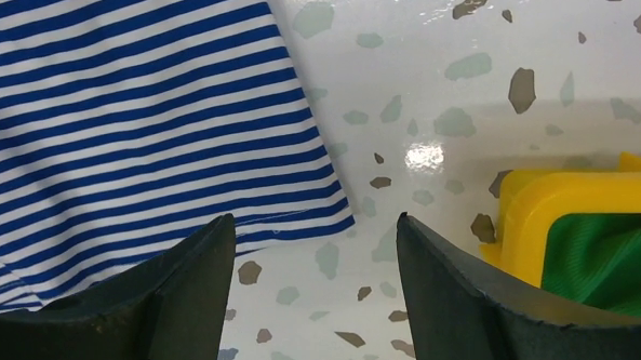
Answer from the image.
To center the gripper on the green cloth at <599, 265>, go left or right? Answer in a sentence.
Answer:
Relative to the gripper, the green cloth at <599, 265> is on the right.
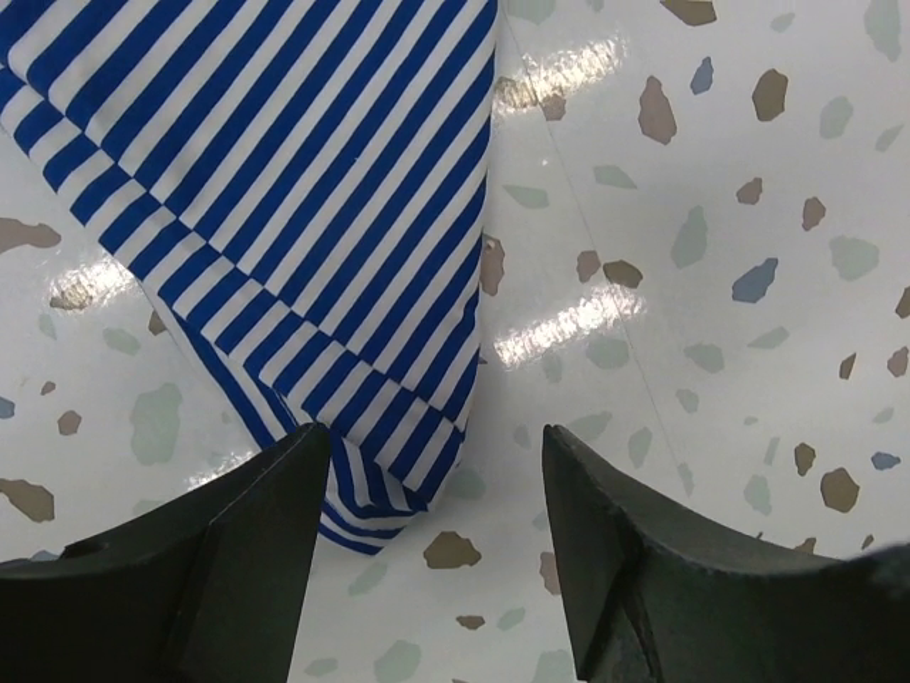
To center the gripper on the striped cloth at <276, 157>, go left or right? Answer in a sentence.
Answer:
Relative to the gripper, the striped cloth at <276, 157> is on the left.
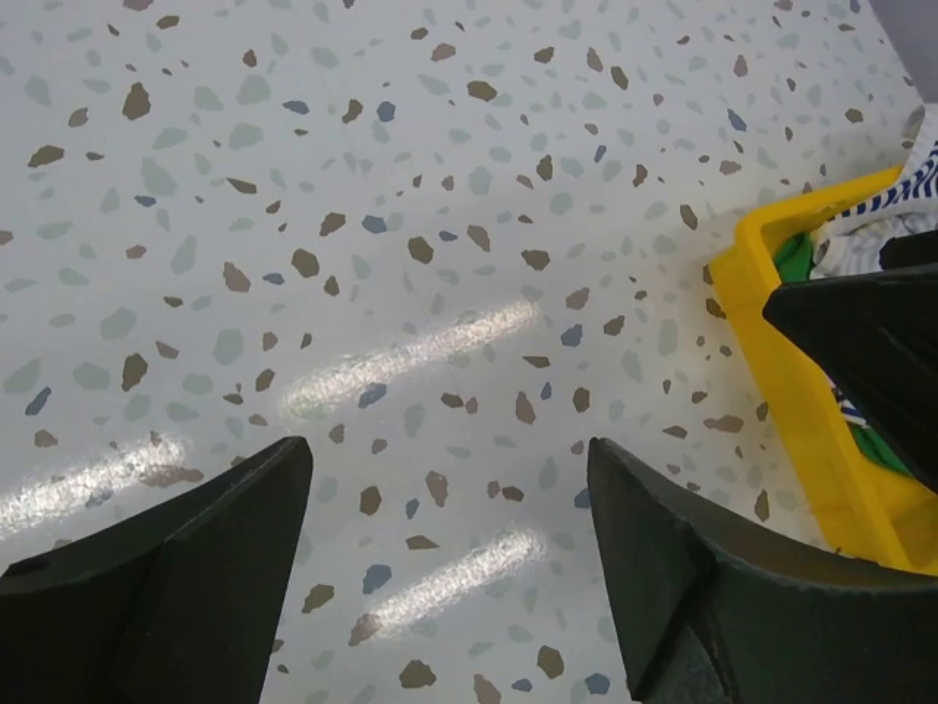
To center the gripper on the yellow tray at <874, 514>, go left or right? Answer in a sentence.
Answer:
Relative to the gripper, the yellow tray at <874, 514> is on the right.
